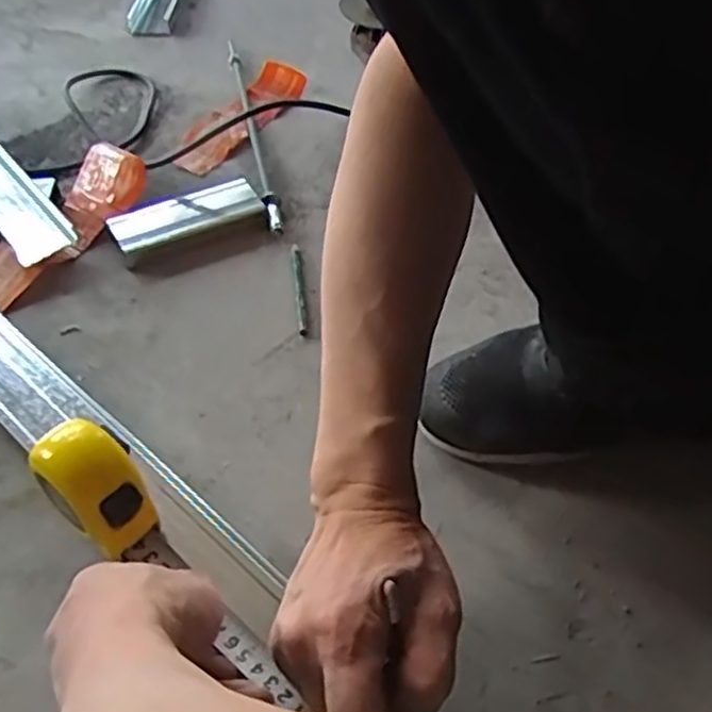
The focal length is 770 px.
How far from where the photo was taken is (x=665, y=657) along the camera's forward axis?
1.439 feet

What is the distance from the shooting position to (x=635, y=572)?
47.1 cm

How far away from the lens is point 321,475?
417mm

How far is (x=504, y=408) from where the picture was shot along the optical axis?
50.0 cm

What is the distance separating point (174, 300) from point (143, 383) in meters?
0.083

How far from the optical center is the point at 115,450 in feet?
1.414

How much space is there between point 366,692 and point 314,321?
0.311 meters

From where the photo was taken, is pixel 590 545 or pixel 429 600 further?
pixel 590 545

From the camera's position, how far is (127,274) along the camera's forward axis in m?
0.618

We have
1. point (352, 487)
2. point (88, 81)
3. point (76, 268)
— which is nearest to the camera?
point (352, 487)

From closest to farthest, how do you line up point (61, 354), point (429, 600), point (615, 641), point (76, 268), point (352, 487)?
point (429, 600)
point (352, 487)
point (615, 641)
point (61, 354)
point (76, 268)

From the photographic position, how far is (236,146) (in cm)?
73.6

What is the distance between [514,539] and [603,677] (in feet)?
0.296

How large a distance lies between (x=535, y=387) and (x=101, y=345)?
1.039 ft

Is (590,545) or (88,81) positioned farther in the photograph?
(88,81)

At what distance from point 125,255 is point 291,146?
20.8cm

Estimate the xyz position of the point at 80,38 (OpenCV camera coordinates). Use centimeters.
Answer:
(-31.6, -36.3, 87.1)

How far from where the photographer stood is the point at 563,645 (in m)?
0.445

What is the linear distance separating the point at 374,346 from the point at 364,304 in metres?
0.023

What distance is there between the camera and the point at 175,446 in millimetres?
518

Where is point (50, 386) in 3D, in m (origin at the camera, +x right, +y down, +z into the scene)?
(-0.208, 0.021, 0.525)

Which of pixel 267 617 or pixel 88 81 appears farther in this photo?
pixel 88 81

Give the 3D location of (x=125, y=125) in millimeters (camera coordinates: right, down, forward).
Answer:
(-230, -230, 759)
